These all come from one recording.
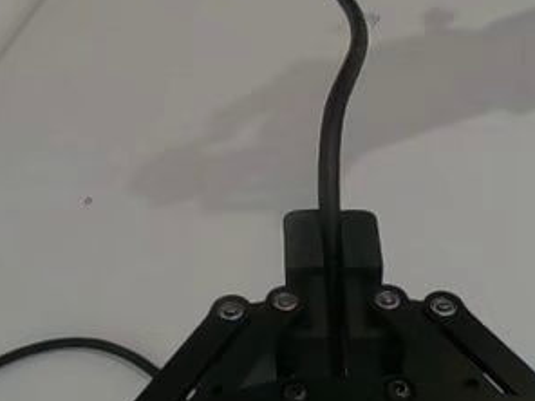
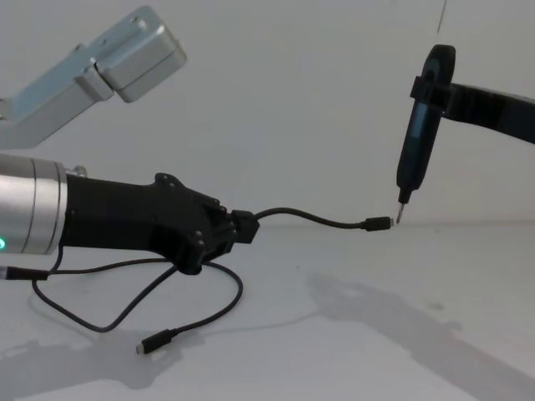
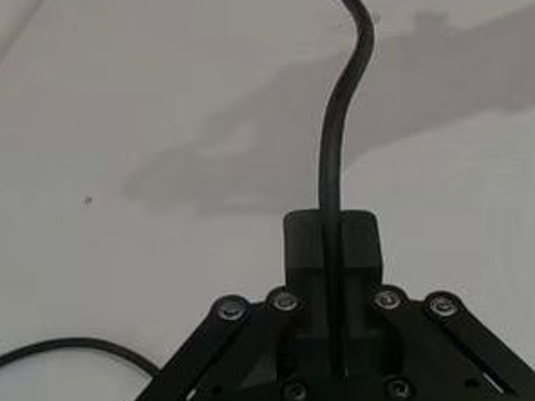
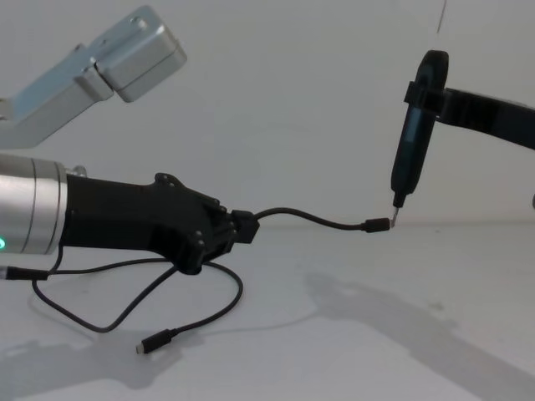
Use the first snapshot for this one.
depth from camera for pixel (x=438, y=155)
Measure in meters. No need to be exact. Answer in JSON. {"result_m": 0.35}
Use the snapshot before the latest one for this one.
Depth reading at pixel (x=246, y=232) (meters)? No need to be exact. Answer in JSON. {"result_m": 0.35}
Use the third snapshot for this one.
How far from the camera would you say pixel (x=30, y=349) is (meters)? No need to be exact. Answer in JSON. {"result_m": 0.34}
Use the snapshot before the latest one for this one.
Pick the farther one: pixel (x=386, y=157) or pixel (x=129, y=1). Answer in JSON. {"result": "pixel (x=129, y=1)"}
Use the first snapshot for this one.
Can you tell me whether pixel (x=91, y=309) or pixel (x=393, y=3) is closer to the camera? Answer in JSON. {"result": "pixel (x=91, y=309)"}
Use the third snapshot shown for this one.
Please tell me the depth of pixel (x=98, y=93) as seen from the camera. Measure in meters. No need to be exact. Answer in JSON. {"result_m": 0.47}
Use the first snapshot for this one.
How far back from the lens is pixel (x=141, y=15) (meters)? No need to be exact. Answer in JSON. {"result_m": 0.53}
